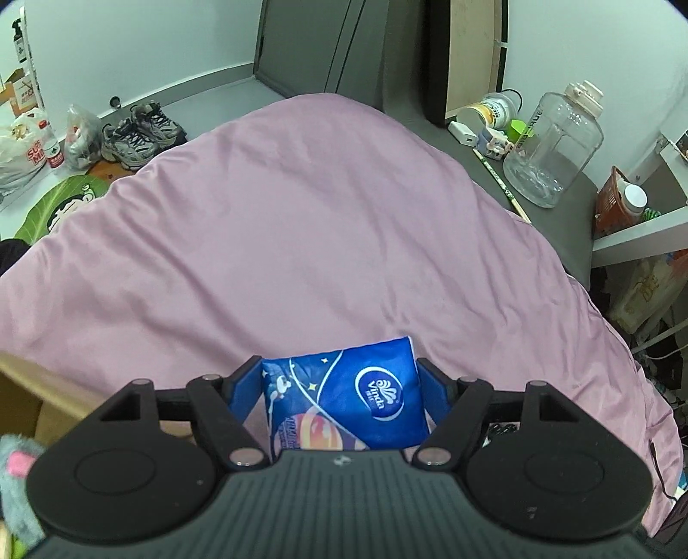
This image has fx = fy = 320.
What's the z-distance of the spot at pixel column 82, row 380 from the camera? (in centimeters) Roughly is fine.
17 centimeters.
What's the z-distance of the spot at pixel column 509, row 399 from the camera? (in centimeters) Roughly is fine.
9 centimeters.
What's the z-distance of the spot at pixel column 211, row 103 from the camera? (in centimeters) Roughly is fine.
108 centimeters.
